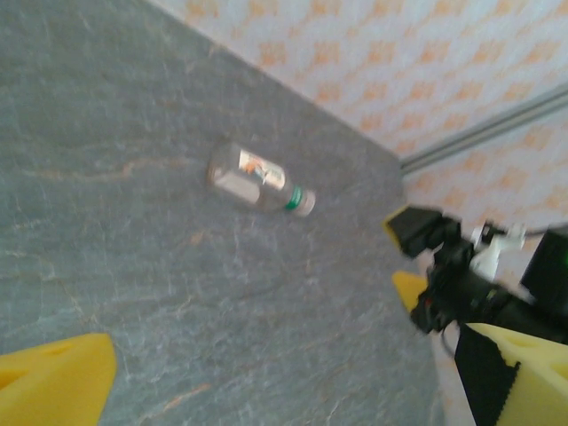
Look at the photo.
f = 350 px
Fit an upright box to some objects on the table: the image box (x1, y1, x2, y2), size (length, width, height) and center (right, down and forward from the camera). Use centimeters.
- clear plastic bottle: [207, 143, 315, 217], [16.0, 4.9, 6.0], [-2.9, -3.3, 49.2] cm

